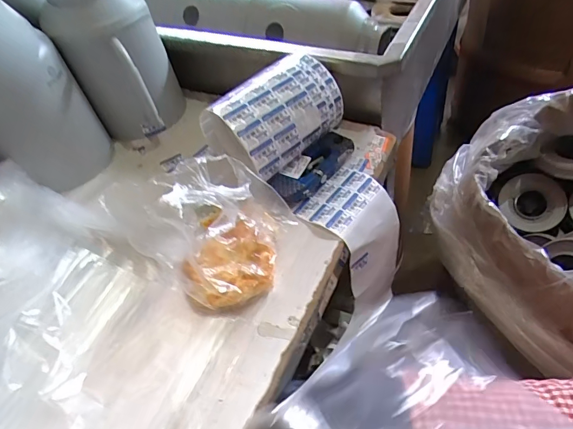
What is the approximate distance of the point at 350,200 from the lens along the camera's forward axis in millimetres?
520

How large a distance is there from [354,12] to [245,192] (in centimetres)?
40.0

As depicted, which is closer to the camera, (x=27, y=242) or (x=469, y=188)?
(x=27, y=242)

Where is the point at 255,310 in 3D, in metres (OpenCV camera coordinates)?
(-0.029, 0.100, 0.439)

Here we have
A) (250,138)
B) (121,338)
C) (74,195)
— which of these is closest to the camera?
(121,338)

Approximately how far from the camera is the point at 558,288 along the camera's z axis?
515mm

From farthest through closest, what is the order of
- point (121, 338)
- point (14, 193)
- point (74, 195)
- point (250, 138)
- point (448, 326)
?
point (74, 195) → point (14, 193) → point (250, 138) → point (121, 338) → point (448, 326)

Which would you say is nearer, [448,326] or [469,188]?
[448,326]

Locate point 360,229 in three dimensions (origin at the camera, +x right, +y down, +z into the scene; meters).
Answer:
(0.092, 0.018, 0.503)

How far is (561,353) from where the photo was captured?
52.5 centimetres

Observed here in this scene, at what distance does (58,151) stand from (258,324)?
35.8cm

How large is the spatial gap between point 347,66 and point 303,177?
16.5cm

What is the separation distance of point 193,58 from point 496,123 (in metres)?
0.555

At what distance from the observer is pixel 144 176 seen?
1.992 feet

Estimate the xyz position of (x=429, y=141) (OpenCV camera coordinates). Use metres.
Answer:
(0.566, -0.285, 1.608)

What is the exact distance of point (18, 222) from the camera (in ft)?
1.756

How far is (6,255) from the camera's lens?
51.9 cm

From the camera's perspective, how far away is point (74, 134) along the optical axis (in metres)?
0.590

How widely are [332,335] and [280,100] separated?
660mm

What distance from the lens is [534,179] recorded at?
866 millimetres

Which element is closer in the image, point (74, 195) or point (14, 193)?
point (14, 193)

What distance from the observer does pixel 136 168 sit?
63.2cm

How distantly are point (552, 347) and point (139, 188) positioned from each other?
1.960 feet
